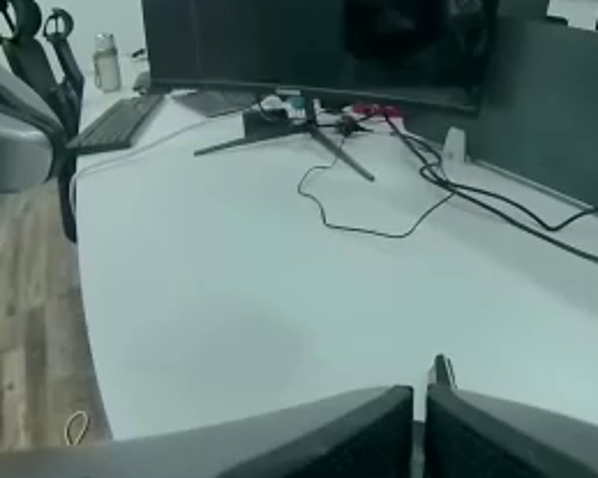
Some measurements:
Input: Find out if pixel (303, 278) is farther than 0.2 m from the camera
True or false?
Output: true
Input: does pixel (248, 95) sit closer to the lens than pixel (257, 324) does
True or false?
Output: false
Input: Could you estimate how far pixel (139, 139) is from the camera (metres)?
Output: Depth: 0.757 m.
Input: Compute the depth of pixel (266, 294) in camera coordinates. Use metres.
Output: It's 0.347 m away.
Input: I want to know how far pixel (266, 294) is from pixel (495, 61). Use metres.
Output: Approximately 0.469 m.
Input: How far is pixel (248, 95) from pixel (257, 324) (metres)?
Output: Just about 0.807 m.
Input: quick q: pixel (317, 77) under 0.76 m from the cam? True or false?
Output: true
